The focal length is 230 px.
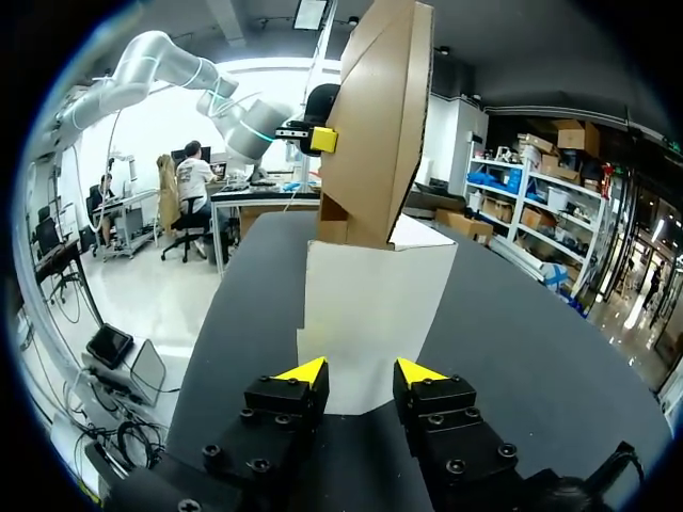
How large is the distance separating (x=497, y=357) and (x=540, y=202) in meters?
2.870

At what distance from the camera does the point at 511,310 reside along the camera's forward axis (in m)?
0.322

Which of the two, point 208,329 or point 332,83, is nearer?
point 208,329

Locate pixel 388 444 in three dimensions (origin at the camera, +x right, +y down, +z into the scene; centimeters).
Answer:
(2.3, 12.8, 13.1)

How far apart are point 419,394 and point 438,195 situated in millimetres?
2332

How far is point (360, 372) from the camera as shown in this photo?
5.25 inches

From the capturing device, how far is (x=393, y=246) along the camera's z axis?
10.3cm

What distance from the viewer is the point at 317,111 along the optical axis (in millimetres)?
251

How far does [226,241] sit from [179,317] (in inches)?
37.34

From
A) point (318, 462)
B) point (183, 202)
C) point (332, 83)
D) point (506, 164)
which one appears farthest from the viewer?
point (506, 164)

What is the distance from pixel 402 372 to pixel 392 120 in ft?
0.404

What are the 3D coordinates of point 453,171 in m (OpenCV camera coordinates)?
(1.527, -1.640, 3.117)

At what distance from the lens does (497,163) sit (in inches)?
96.82

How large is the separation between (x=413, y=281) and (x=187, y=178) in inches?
104.21

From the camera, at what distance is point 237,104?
37.2cm

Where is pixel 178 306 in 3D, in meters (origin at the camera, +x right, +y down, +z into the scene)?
(-1.300, 0.242, 1.236)

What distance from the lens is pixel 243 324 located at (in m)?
0.227

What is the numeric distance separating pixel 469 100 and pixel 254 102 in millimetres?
3876

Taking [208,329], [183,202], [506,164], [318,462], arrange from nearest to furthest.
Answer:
[318,462] → [208,329] → [183,202] → [506,164]

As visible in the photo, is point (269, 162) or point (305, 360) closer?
point (305, 360)

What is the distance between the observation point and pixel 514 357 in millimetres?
220

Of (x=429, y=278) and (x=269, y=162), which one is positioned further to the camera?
(x=269, y=162)

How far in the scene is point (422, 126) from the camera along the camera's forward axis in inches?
2.81
